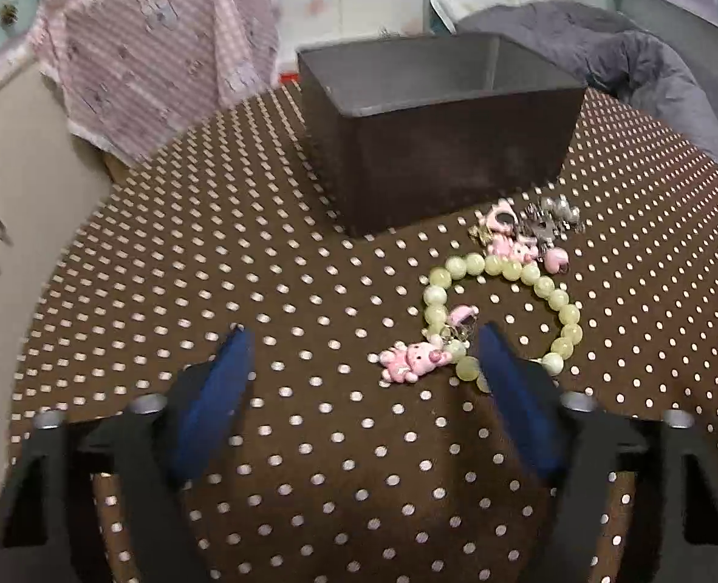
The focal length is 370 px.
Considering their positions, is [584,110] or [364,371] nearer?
[364,371]

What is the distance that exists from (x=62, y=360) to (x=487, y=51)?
31.6 cm

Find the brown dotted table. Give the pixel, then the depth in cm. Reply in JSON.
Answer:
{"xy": [302, 282], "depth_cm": 16.6}

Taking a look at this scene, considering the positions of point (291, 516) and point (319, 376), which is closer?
point (291, 516)

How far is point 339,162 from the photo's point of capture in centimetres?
15.3

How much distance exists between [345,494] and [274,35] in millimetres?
1362

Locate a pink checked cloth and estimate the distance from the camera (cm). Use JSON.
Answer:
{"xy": [162, 45], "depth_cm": 62.1}

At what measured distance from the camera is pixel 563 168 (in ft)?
0.693

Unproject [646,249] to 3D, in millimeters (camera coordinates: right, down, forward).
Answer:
(165, -17, 169)

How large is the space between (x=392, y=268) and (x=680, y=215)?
20.9 cm

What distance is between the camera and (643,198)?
0.193m

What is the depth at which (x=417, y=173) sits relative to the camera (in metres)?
0.159

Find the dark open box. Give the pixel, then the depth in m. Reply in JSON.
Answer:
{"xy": [441, 130], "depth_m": 0.144}

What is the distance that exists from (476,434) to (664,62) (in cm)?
108.5

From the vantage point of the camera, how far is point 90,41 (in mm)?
551

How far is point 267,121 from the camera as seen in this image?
25.3 cm

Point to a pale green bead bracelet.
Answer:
(508, 309)

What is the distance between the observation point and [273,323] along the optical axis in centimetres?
15.3

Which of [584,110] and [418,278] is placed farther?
[584,110]

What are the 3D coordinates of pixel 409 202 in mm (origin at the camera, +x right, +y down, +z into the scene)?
(24, -41, 172)

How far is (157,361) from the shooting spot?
0.463 ft

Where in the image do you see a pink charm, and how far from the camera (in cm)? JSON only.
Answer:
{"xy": [414, 361], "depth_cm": 13.5}
